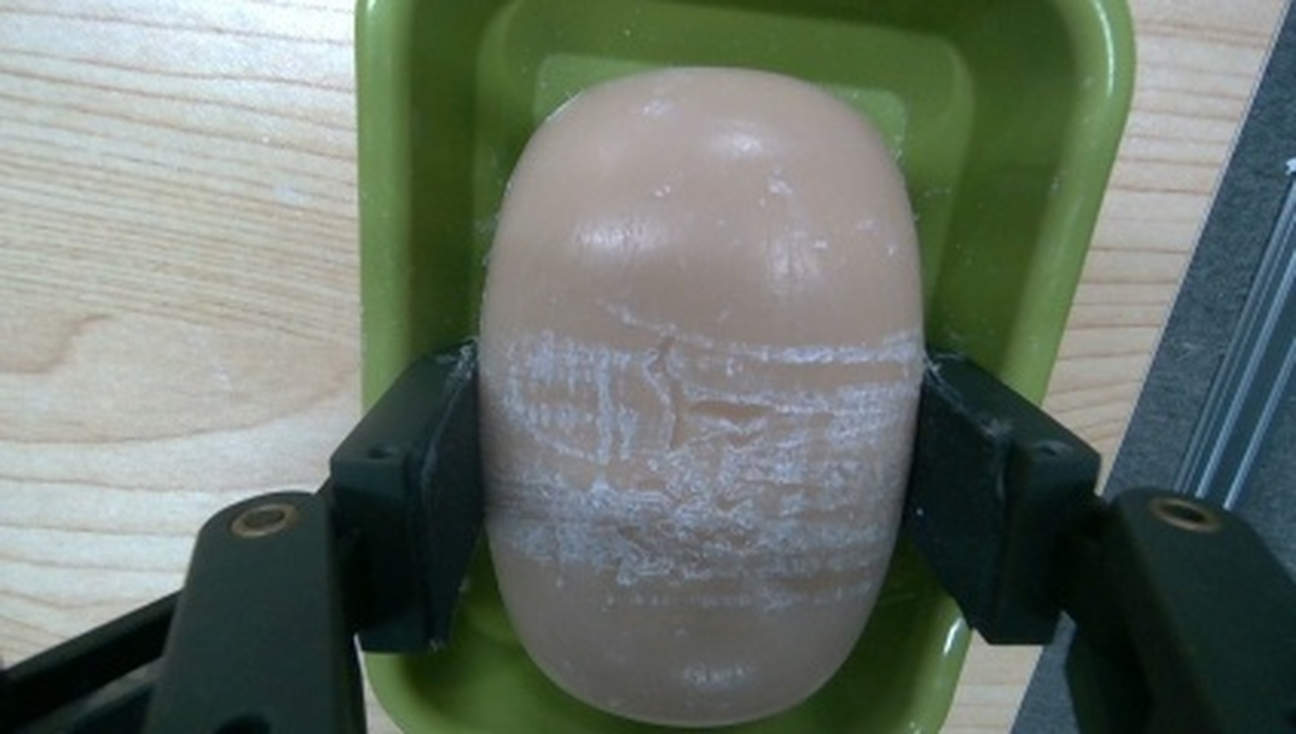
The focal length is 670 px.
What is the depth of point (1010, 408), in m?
0.075
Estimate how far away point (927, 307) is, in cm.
9.8
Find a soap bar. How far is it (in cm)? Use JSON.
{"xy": [704, 301], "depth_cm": 6.8}
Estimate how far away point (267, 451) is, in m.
0.131
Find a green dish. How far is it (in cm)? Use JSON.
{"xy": [988, 81], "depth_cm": 9.5}
